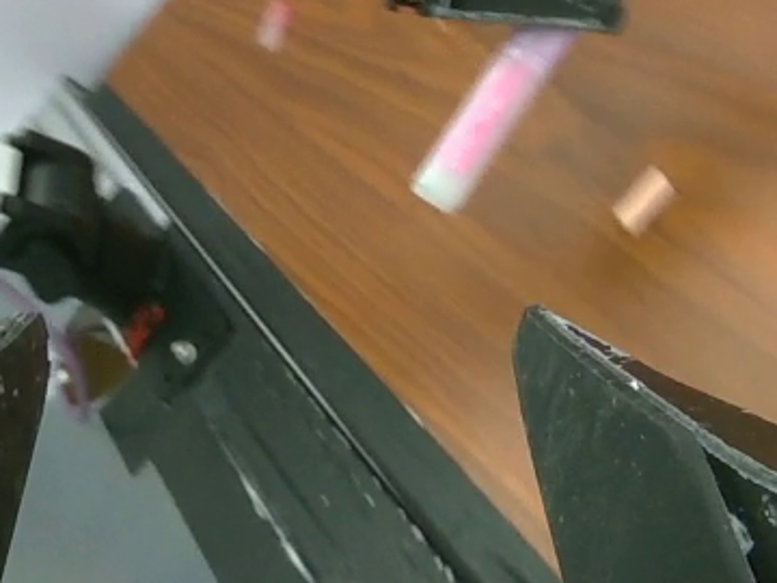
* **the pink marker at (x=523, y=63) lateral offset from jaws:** 10.4 cm to the right.
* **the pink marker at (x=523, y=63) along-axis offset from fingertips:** 20.5 cm.
